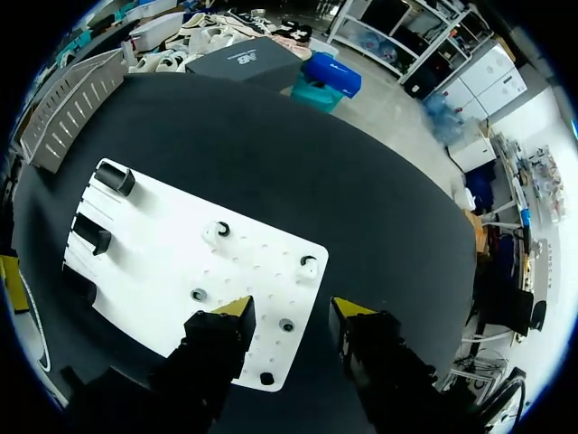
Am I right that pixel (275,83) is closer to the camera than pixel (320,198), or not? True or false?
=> false
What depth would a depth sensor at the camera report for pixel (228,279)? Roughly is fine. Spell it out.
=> fifteen centimetres
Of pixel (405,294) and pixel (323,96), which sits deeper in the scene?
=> pixel (323,96)
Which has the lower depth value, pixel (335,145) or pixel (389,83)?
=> pixel (335,145)
